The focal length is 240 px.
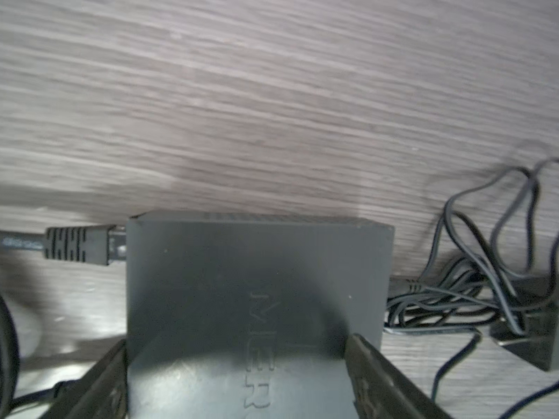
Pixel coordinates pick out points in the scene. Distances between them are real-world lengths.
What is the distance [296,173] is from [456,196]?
0.290ft

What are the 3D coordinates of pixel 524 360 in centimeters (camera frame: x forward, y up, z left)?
(15.5, -8.0, -13.8)

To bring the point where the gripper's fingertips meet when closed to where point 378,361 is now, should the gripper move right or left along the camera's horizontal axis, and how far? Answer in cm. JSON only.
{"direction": "right", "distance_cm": 4.6}

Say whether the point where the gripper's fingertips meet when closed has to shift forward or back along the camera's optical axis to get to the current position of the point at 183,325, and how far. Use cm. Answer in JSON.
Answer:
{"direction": "back", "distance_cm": 1.7}

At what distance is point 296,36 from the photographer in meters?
0.108

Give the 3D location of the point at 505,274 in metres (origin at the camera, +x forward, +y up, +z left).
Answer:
(0.143, -0.032, -0.117)

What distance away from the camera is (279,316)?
0.278 feet

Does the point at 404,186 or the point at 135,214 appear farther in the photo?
the point at 404,186

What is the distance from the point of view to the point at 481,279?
141 millimetres

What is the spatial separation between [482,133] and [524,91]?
1.20 inches

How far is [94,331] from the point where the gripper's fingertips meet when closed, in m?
0.070

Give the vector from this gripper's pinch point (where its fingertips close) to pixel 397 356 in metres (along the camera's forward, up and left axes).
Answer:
(0.048, -0.026, -0.079)

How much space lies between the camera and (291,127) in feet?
0.365

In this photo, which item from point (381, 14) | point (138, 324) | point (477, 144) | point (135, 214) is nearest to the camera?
point (138, 324)

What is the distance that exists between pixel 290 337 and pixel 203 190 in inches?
2.62

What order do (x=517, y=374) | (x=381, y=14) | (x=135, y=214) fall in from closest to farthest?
(x=135, y=214) → (x=381, y=14) → (x=517, y=374)

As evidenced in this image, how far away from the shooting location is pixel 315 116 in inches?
4.48

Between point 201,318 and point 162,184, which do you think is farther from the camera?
point 162,184

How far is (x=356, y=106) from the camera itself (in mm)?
119

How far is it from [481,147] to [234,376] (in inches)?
6.28

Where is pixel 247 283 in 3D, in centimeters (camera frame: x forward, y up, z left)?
(8.1, -2.4, 1.2)

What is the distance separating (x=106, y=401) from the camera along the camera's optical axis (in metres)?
0.064

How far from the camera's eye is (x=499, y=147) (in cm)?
14.4

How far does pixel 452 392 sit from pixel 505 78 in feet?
0.545

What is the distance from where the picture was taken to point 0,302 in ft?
0.253
